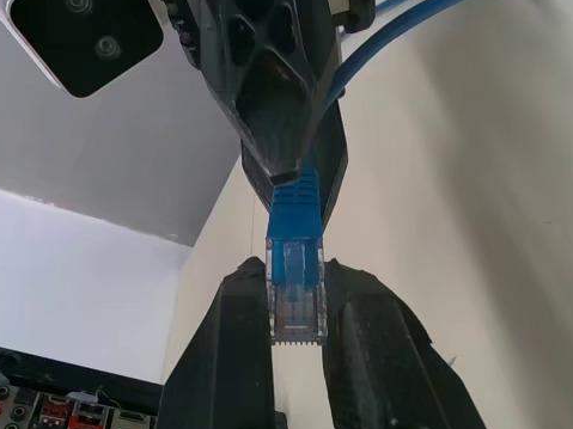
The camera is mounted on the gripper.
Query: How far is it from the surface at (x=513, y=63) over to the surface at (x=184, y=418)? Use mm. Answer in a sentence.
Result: A string stretched from the surface at (x=513, y=63) to the surface at (x=184, y=418) would measure 206 millimeters.
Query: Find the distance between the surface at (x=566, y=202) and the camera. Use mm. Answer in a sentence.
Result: In camera coordinates, the surface at (x=566, y=202) has a depth of 163 millimeters.
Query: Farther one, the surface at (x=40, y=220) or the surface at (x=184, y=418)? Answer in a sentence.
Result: Comparing the surface at (x=40, y=220) with the surface at (x=184, y=418), the object at greater depth is the surface at (x=40, y=220).
